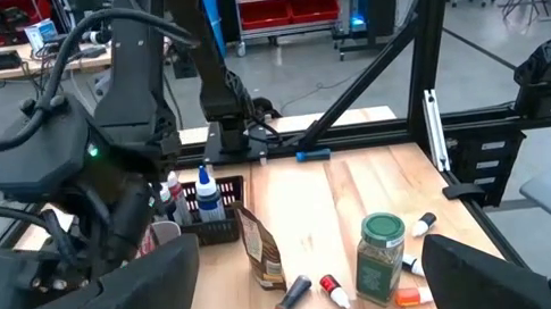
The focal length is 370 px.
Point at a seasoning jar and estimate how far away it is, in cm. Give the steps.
Position in the image: (382, 227)
Edge pixels: (358, 255), (401, 262)
Size in the image = sqrt((401 - 358)^2 + (262 - 255)^2) = 44 px
True size ≈ 4.6 cm
Depth = focal length * true size / size in the image = 370 * 4.6 / 44 = 38.7 cm
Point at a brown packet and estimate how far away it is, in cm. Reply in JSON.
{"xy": [260, 247], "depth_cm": 44.1}
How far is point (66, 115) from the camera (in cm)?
24.9
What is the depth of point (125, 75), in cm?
34.8
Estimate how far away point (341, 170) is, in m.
0.682
